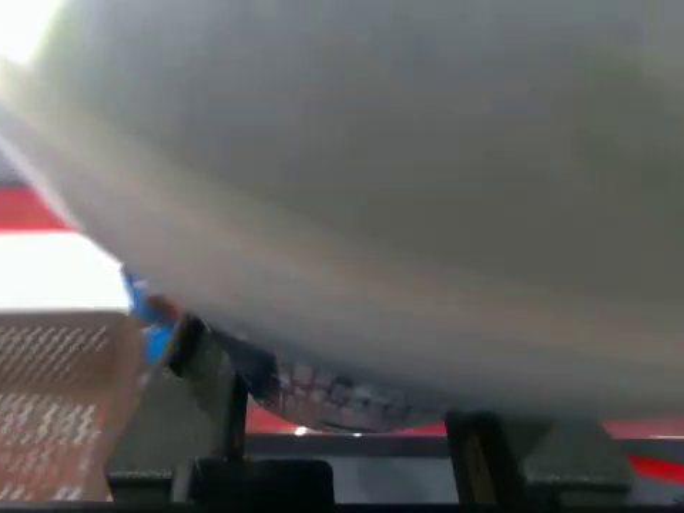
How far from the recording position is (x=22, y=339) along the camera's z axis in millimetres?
376

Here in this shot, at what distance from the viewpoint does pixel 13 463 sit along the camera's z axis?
0.360 meters

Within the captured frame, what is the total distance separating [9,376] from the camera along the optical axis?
1.324 ft

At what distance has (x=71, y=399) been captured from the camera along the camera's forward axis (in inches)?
15.52

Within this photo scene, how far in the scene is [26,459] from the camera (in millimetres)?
362

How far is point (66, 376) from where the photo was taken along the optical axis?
40.3 centimetres

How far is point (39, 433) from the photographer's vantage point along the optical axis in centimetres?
37.6

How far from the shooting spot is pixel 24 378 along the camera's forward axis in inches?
15.92

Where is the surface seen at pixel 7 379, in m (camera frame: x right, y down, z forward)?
(-0.310, 0.115, 0.405)

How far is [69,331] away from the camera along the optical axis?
14.66 inches
